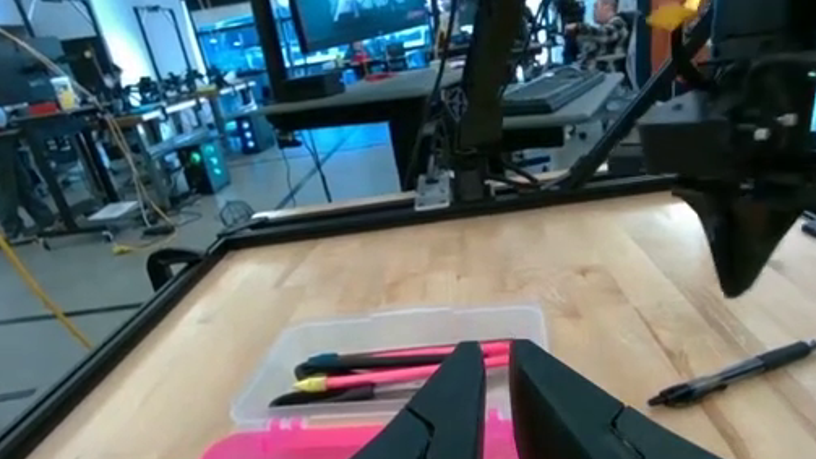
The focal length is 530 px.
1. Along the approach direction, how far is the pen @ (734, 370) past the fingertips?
About 21.6 centimetres
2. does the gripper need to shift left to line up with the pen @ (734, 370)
Nope
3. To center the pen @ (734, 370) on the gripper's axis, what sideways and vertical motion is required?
Right: 18.9 centimetres and down: 13.4 centimetres
